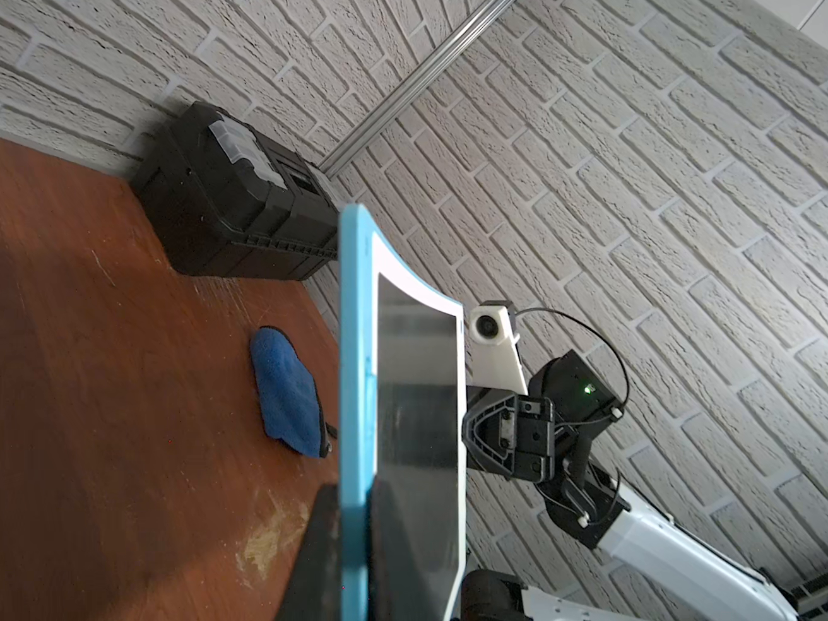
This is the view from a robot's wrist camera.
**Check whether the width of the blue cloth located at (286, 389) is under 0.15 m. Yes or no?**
yes

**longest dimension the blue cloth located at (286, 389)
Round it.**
0.18 m

